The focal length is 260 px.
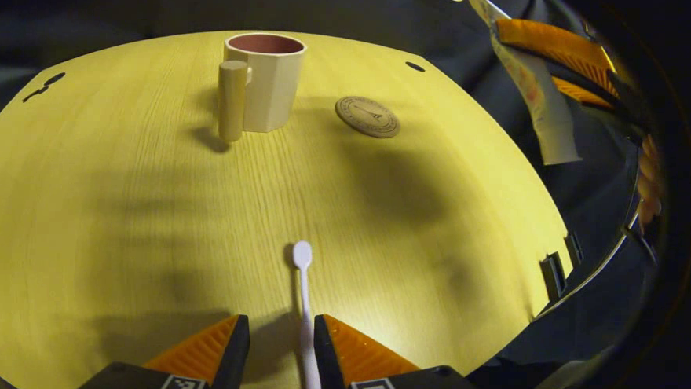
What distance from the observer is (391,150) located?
0.996 ft

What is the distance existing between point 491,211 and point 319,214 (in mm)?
253

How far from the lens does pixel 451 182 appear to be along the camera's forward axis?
1.025 feet

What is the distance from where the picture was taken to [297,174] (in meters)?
0.23

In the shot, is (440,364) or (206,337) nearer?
(206,337)

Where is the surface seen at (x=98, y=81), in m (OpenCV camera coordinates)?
(-0.381, -0.232, 0.219)

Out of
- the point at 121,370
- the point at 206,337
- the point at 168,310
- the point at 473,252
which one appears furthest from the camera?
the point at 473,252

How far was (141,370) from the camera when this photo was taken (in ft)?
0.15

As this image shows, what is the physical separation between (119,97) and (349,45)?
1.692ft

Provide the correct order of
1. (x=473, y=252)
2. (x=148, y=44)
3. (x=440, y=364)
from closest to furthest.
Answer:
(x=440, y=364)
(x=473, y=252)
(x=148, y=44)

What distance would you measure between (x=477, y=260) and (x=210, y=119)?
0.35 metres

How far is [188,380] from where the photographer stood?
51 mm

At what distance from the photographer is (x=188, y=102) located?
24.5 cm

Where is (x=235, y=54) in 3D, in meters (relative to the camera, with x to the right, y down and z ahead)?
(-0.084, -0.139, 0.170)

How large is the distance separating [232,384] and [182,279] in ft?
0.36

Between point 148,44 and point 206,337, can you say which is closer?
point 206,337

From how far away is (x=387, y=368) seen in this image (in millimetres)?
83

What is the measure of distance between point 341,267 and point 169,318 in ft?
0.46

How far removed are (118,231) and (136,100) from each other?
0.697 ft

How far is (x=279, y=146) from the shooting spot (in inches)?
9.71

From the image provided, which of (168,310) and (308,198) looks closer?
(168,310)

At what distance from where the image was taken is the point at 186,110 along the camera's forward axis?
0.24 metres

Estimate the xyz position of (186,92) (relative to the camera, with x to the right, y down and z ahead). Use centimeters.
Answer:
(-19.6, -15.9, 25.5)
